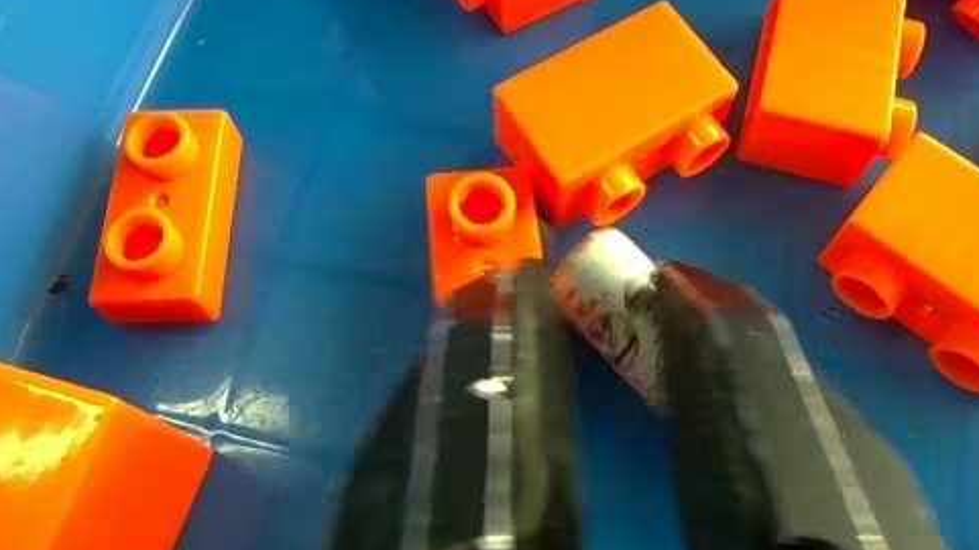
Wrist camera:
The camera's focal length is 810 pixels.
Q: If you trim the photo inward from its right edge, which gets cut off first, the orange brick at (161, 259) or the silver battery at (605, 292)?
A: the silver battery
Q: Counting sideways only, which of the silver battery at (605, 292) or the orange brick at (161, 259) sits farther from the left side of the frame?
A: the silver battery
